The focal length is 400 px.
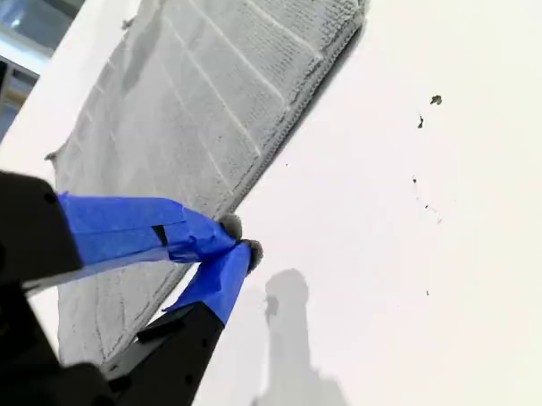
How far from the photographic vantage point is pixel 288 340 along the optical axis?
0.146m

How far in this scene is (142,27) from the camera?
15.01 inches

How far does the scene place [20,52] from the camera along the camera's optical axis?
2258 millimetres

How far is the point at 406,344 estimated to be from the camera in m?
0.115

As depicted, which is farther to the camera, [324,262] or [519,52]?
[324,262]

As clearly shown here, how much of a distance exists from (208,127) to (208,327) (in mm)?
156

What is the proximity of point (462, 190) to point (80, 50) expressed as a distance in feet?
2.024

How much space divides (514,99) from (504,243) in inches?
1.65

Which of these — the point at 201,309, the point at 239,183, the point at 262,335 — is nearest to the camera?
the point at 201,309

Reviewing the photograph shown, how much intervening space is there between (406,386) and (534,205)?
0.194ft

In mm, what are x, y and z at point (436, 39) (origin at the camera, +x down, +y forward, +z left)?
(-57, 141, -57)

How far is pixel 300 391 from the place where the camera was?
0.135 m

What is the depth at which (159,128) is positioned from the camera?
0.284 meters

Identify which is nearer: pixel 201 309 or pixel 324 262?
pixel 201 309

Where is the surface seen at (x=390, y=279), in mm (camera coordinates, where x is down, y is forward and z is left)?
(24, 125, -37)

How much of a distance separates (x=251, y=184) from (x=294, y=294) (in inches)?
2.38

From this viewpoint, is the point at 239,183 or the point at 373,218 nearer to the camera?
the point at 373,218

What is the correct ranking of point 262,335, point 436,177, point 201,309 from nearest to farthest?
point 201,309, point 436,177, point 262,335

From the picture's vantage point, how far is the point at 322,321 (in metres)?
0.138

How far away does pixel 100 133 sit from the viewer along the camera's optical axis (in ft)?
1.262

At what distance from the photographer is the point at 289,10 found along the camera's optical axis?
0.687 ft

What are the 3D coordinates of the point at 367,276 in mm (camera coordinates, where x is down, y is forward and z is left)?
(24, 131, -31)
